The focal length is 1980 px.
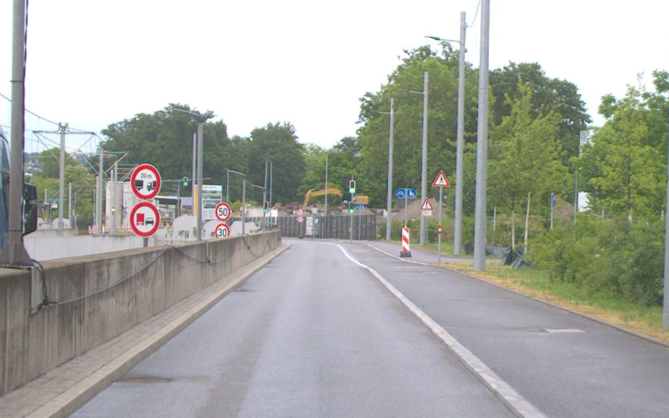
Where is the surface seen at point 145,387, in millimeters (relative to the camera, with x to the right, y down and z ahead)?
(-1615, 1514, 16939)

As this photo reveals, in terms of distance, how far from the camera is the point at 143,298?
24.9 metres

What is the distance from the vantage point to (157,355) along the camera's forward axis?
68.6ft

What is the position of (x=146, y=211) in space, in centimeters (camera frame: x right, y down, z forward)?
(-306, 4, 3243)

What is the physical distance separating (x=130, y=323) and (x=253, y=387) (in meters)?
6.40

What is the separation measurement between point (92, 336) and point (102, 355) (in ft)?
3.16

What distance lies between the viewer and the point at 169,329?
935 inches

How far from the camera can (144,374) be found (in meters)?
18.4

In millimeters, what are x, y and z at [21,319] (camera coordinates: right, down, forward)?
(-2434, 856, 15436)

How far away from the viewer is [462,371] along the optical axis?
1920 cm

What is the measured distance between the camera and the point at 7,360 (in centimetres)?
1487

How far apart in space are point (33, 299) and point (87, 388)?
2.80ft

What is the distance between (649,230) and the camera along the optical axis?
38.4m

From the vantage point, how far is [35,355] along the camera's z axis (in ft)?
53.4

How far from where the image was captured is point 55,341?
17.5 m
